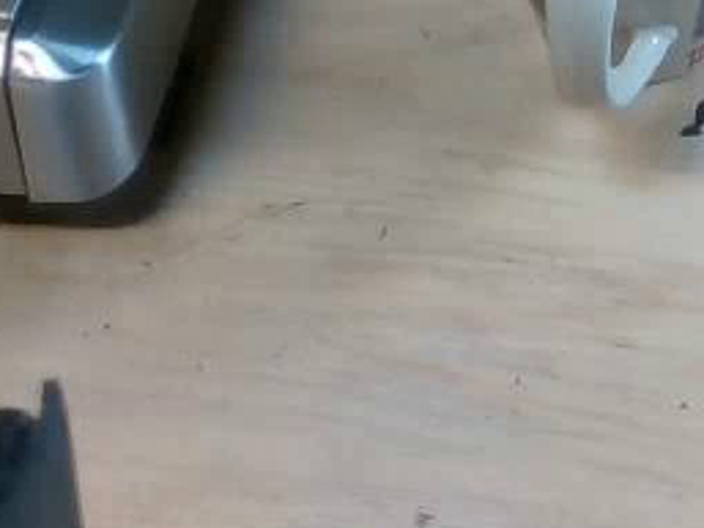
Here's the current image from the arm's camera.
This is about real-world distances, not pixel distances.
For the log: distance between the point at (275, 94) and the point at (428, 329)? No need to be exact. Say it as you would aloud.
Nine centimetres
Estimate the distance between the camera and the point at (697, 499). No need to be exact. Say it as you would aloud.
Thirty-seven centimetres
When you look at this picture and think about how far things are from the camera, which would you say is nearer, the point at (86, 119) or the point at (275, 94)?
The point at (86, 119)
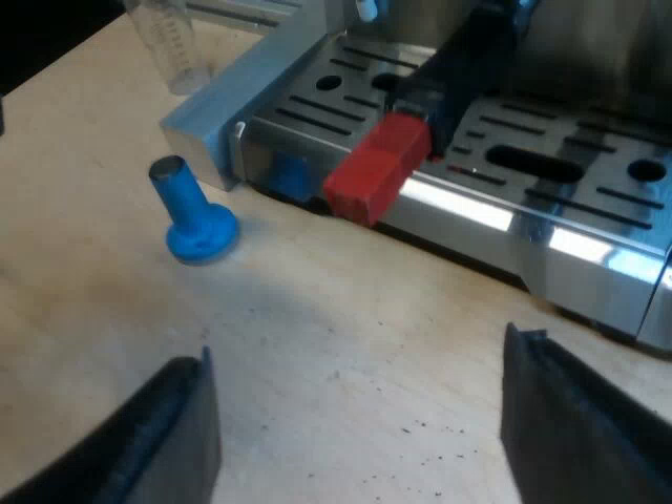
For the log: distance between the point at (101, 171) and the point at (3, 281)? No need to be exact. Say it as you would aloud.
Twelve centimetres
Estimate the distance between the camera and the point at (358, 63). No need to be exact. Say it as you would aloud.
Forty-six centimetres
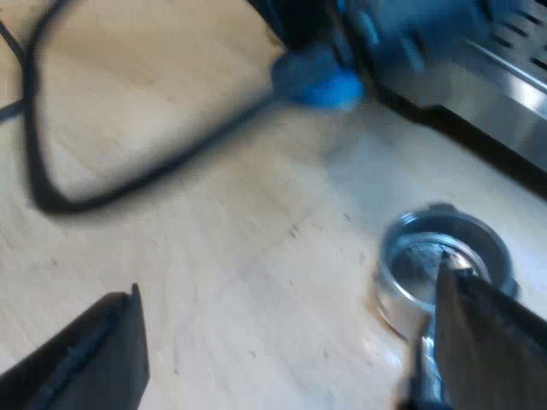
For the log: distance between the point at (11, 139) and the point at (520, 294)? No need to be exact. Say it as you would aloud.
Thirty centimetres
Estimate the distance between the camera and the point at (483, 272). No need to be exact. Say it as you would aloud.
Twenty-four centimetres
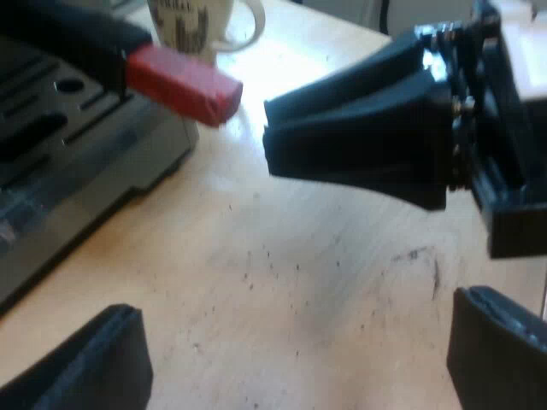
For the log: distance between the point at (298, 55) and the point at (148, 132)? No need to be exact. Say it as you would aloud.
Twenty-four centimetres
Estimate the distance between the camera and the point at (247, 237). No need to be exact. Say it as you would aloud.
Thirty-five centimetres
